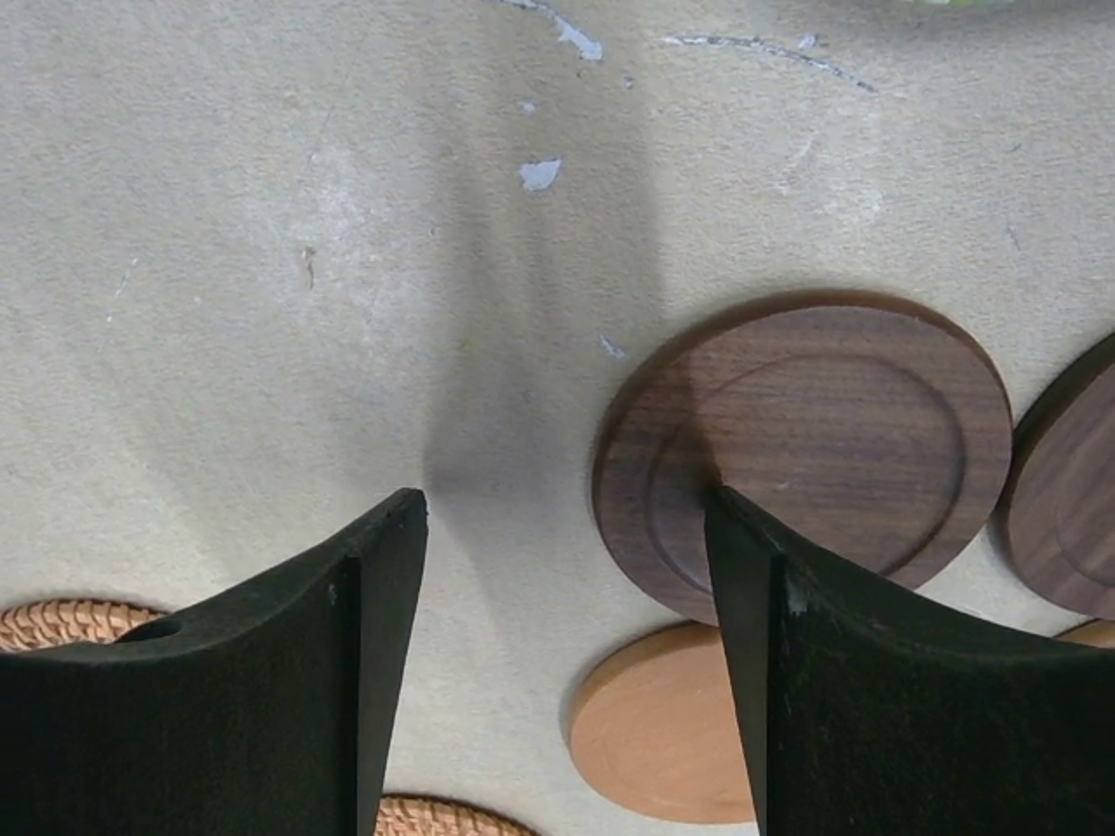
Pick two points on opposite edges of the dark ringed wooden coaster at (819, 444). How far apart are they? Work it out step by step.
Actual size ≈ 8.7 cm
Edge pixels: (593, 489), (1010, 414)
Apparent size = √((1010 - 593)² + (489 - 414)²) = 424 px
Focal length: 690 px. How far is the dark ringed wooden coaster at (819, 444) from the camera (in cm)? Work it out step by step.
Distance from the camera = focal length × actual size / apparent size = 690 × 8.7 / 424 = 14.2 cm
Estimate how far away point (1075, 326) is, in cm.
13.5
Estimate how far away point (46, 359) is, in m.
0.141
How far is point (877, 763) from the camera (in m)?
0.068
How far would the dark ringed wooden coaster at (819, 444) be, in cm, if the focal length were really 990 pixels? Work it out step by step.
Distance from the camera = focal length × actual size / apparent size = 990 × 8.7 / 424 = 20.3 cm
